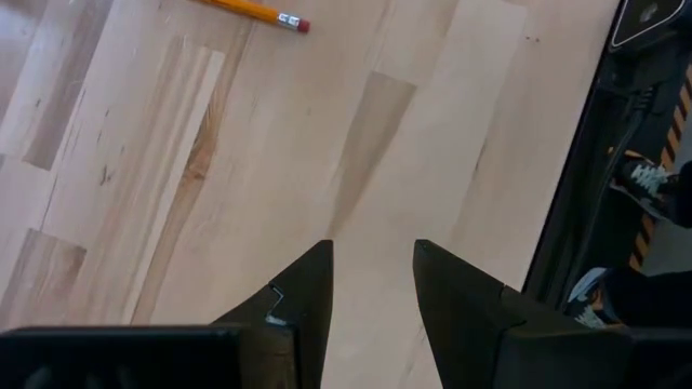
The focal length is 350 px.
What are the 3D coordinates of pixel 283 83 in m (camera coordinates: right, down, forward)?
(-0.041, -0.072, 0.222)

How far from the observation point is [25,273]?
0.226 metres

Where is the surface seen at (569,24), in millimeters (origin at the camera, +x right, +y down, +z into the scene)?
(137, -107, 214)

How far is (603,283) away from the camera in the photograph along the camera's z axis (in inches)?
8.04

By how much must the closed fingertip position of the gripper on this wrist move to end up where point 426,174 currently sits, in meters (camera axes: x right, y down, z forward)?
(0.038, -0.033, 0.106)

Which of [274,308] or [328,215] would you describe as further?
[328,215]

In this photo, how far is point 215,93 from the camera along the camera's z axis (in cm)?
22.5

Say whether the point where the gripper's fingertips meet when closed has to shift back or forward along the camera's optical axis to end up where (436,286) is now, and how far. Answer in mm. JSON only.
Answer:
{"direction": "back", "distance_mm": 25}

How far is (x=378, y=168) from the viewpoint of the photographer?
217 mm

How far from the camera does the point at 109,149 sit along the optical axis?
22.7 centimetres

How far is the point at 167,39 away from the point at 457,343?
24.9 centimetres

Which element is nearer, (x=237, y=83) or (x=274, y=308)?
(x=274, y=308)

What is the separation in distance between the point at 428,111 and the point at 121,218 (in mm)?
207

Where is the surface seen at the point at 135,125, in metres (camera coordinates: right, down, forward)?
(-0.139, -0.047, 0.226)

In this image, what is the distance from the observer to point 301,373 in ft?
0.197

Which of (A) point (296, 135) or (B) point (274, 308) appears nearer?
(B) point (274, 308)

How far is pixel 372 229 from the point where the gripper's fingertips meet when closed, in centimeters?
10.6

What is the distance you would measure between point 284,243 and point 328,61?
0.118 metres

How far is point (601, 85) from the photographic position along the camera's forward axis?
21.1 cm

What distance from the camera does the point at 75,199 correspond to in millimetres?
226

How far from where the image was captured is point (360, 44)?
22.0 cm

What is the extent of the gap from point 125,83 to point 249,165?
100 mm

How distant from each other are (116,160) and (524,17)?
0.276 m

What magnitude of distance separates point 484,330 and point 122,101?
0.254 meters

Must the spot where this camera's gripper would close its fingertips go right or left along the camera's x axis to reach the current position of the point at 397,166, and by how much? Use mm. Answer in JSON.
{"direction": "right", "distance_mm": 20}
